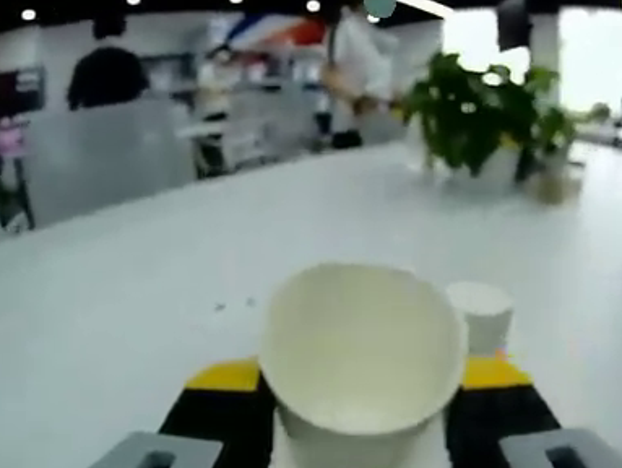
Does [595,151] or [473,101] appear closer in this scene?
[473,101]

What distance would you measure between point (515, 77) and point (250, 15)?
509.6 cm

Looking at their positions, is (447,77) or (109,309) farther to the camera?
(447,77)

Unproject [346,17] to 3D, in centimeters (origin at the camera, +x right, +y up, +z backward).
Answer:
(13.4, 94.2, -129.3)

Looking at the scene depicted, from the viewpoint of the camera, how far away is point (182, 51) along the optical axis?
410.0 cm

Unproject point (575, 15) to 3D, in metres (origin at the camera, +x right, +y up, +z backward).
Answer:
(3.483, 2.923, -2.916)

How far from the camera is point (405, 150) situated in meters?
1.215

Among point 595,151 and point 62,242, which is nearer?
point 62,242

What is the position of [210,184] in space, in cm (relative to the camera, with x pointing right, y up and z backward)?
(-27.6, 13.1, -91.0)

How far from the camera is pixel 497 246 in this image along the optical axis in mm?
450

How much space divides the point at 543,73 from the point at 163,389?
79.0 centimetres

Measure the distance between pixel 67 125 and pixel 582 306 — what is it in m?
1.062

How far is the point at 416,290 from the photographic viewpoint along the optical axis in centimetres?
11.5

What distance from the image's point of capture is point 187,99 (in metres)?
4.363

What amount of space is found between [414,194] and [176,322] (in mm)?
546

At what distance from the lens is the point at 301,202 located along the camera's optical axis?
2.315 feet

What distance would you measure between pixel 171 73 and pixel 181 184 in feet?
13.431

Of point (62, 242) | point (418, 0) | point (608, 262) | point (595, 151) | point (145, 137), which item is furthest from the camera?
point (418, 0)

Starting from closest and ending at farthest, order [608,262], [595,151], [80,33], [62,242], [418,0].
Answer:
[608,262] < [62,242] < [595,151] < [80,33] < [418,0]

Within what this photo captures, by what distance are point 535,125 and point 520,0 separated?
57.59 inches

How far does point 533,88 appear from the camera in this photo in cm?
52.0

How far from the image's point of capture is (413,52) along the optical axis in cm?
493.5

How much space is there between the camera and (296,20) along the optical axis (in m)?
4.773
